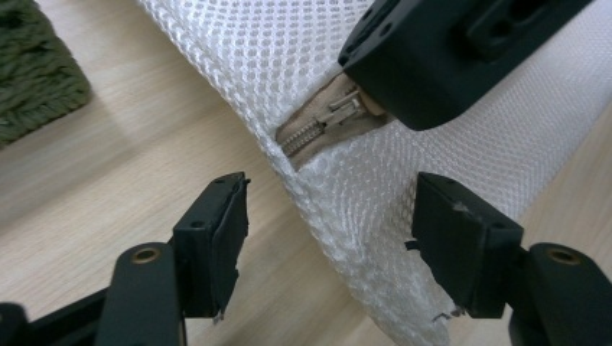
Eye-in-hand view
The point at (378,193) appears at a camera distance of 0.096 metres.
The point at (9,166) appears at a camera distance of 0.123 metres.
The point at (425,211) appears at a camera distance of 0.089 metres.
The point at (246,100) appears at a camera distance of 0.103 metres.
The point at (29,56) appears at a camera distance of 0.113 metres.
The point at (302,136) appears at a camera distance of 0.095 metres.
